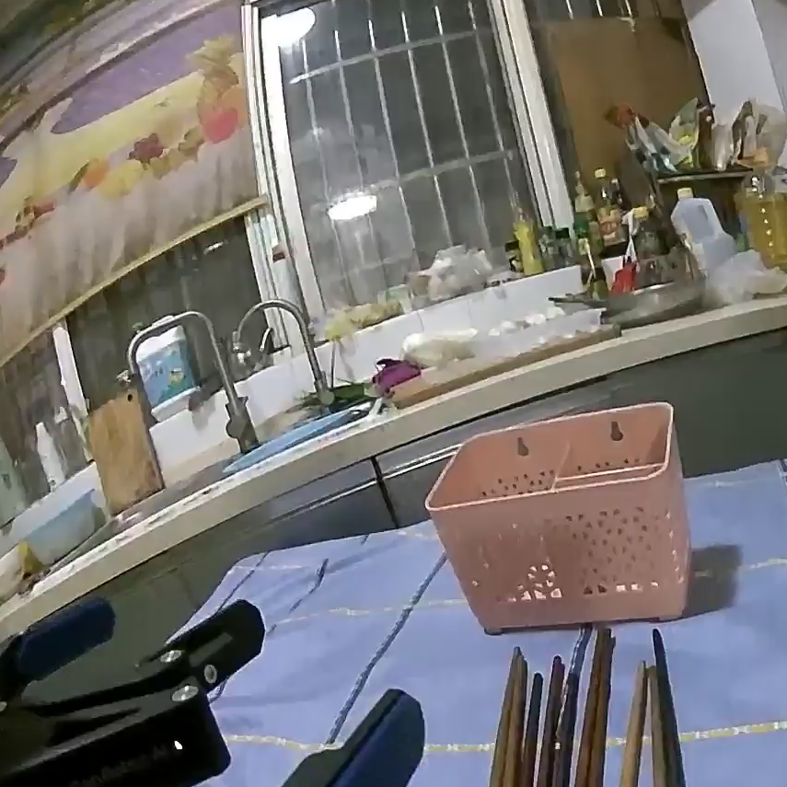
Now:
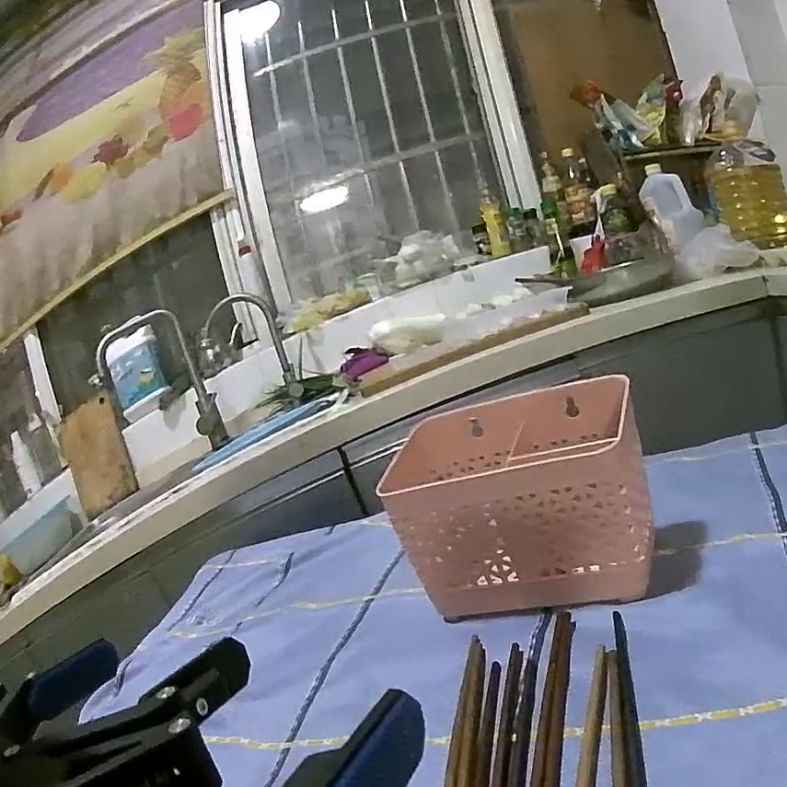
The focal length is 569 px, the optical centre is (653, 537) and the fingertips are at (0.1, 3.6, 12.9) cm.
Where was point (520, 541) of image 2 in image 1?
[566, 559]
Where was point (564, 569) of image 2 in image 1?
[607, 587]
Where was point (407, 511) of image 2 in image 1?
[454, 526]
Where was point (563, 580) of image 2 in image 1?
[605, 598]
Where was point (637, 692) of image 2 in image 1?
[676, 706]
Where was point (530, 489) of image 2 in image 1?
[578, 510]
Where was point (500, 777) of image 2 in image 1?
[544, 784]
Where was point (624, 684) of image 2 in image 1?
[665, 698]
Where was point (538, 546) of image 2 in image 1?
[583, 565]
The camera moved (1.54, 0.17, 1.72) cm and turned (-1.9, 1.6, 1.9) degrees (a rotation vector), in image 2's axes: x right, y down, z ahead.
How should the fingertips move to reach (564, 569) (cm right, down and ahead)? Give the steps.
In image 1: (607, 587)
Lens distortion: small
With the camera's turn undone = (607, 587) rotated by (1.9, -1.6, -1.9) degrees = (592, 570)
Disparity in x = 592 - 564 = 28 px
Pixels from centre = 592 - 653 = -61 px
Depth = (focal length * move right - pixels from centre * move ahead) / disparity = (569 * 1.54 - (-61) * 1.72) / 28 = (876.26 - (-104.92)) / 28 = 981.18 / 28 = 35.0 cm
Right of the camera = (x - centre x) * depth / focal length = (564 - 653) * 35.0 / 569 = -5.5 cm
Down from the camera = (y - centre y) * depth / focal length = (569 - 537) * 35.0 / 569 = 2.0 cm
From the fingertips = (right, down, depth) - fingertips = (-5.5, 2.0, 35.0) - (0.1, 3.6, 12.9) = (-5.6, -1.6, 22.1) cm
Would the fingertips close on that exact spot? no
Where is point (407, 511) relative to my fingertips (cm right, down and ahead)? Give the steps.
In image 1: (454, 526)
Lens distortion: too large to triangulate
Depth by eye ~ 33.0 cm
Right of the camera ~ -15.3 cm
Down from the camera ~ -1.6 cm
From the fingertips = (right, down, depth) - fingertips = (-15.3, -1.6, 33.0) - (0.1, 3.6, 12.9) = (-15.4, -5.2, 20.1) cm
Would the fingertips close on that exact spot? no
